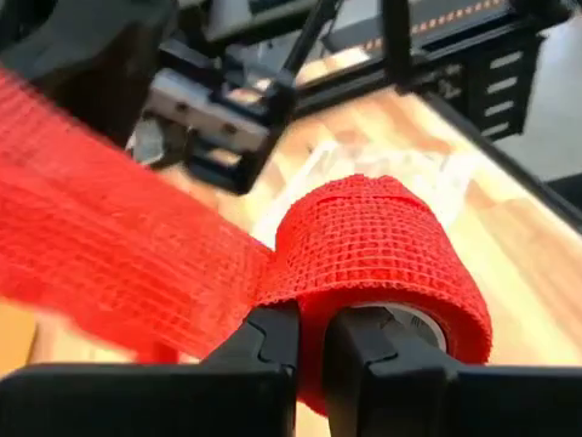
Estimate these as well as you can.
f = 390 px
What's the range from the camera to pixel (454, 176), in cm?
46.2 centimeters.
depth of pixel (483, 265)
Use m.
0.373 meters.
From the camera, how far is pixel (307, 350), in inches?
3.3 inches.
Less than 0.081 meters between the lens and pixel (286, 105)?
No.
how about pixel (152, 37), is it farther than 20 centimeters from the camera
No.
